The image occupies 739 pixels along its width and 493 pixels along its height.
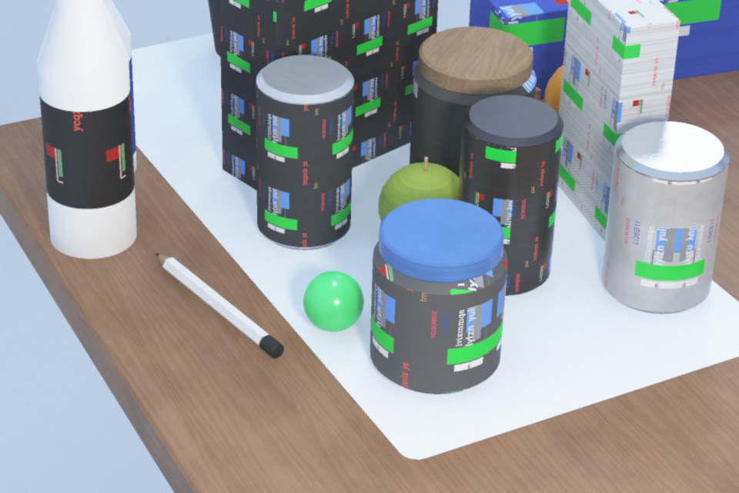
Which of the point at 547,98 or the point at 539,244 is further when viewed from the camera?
the point at 547,98

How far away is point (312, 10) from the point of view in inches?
52.93

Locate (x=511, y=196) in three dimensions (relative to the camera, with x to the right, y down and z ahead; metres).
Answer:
(0.092, -0.033, 1.263)

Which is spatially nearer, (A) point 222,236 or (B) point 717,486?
(B) point 717,486

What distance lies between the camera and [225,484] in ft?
3.732

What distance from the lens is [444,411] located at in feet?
3.941

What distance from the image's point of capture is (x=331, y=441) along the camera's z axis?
1174 millimetres

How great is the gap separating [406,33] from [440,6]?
2.124 meters

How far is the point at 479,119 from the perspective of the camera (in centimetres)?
126.4

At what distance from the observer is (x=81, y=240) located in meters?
1.328

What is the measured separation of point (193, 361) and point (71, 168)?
16.4 cm

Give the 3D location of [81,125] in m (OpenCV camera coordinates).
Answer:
(-0.190, -0.080, 1.279)

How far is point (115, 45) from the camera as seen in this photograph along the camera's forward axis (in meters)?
1.272

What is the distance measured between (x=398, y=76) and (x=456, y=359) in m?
0.313

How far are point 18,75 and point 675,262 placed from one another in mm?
2163

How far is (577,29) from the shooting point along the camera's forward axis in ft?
4.444

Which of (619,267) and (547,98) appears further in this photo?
(547,98)
